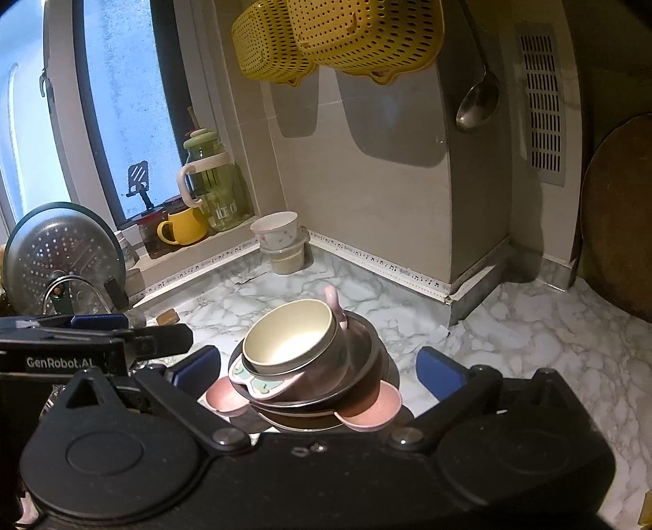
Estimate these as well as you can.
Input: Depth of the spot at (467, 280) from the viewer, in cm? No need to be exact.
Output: 47 centimetres, roughly.
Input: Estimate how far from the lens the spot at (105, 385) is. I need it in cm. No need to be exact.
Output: Its depth is about 7 centimetres.
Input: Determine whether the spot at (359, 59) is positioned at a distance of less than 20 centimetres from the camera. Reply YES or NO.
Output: NO.
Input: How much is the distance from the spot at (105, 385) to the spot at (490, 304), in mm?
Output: About 562 millimetres apart.
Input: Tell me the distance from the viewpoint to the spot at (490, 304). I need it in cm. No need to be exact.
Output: Maybe 49 centimetres.
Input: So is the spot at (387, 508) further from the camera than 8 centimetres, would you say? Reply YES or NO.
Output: NO.
